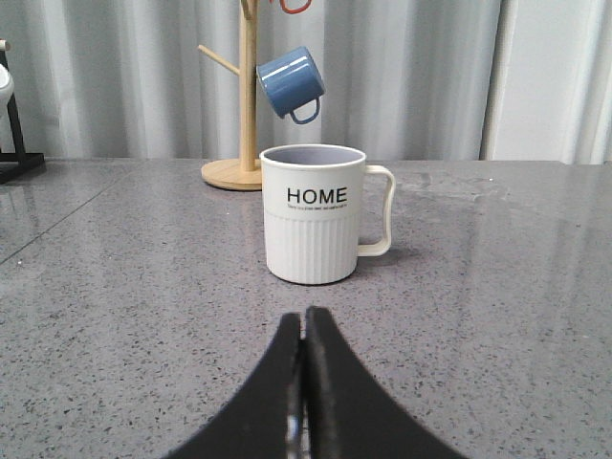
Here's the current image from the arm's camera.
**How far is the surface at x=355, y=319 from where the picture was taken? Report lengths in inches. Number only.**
12.6

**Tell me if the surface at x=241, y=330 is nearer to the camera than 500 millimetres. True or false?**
true

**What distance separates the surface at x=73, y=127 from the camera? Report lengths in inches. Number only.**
30.1

